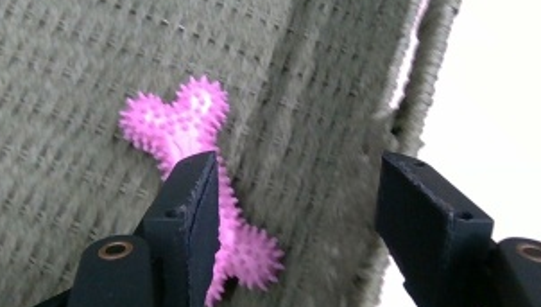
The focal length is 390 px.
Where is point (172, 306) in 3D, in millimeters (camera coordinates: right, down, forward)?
(-19, 30, 75)

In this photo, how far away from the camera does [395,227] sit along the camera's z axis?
0.091m

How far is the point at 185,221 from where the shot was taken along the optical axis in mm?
74

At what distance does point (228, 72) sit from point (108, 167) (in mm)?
90

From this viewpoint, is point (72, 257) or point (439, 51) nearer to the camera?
point (439, 51)

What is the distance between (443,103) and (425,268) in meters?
0.199

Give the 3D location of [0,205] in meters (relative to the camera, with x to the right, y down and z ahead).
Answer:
(-0.151, 0.029, 0.214)

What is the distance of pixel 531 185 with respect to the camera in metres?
0.248

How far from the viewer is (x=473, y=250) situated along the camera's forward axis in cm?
7.2

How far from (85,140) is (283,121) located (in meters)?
0.117

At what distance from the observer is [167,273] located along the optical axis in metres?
0.074

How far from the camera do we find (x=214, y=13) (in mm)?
244

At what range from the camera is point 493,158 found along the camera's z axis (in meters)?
0.249

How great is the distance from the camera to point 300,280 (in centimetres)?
21.9

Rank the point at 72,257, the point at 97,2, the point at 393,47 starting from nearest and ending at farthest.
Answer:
1. the point at 393,47
2. the point at 72,257
3. the point at 97,2

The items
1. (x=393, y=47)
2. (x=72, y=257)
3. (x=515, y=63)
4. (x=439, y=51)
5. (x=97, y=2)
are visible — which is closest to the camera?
(x=439, y=51)

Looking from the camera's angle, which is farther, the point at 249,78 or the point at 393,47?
the point at 249,78

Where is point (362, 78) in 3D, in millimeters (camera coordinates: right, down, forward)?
(57, -46, 240)

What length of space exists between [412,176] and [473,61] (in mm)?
212

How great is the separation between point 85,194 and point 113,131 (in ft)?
0.129

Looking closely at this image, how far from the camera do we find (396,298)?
227 mm

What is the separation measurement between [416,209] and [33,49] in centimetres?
23.9

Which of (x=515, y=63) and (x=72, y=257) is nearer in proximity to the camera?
(x=72, y=257)
